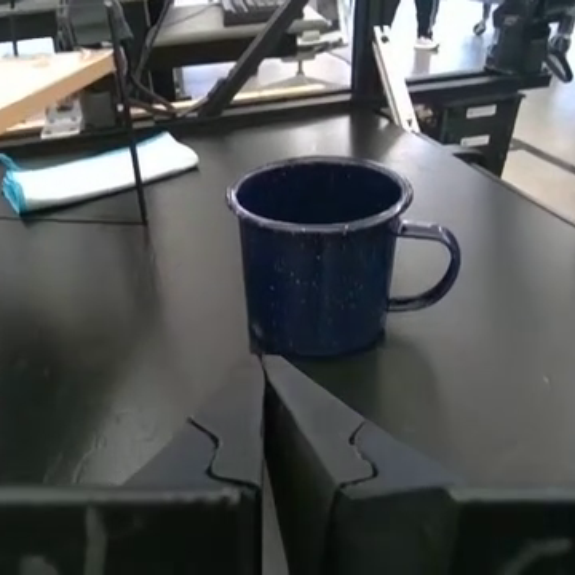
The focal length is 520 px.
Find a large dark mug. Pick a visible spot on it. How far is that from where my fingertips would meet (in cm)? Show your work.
Where the fingertips would meet: pixel (262, 384), depth ≈ 11.0 cm
Large dark mug: pixel (318, 206), depth ≈ 32.9 cm
Forward = object depth − fingertip depth = 32.9 − 11.0 = 21.9 cm
Right of the fingertips ≈ 5.6 cm
Down from the fingertips ≈ -7.4 cm
Total distance = √(forward² + right² + down²) = √(21.9² + 5.6² + (-7.4)²) = 23.8 cm
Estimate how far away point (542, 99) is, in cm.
307.1
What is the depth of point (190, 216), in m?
0.467
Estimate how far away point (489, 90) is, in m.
0.725
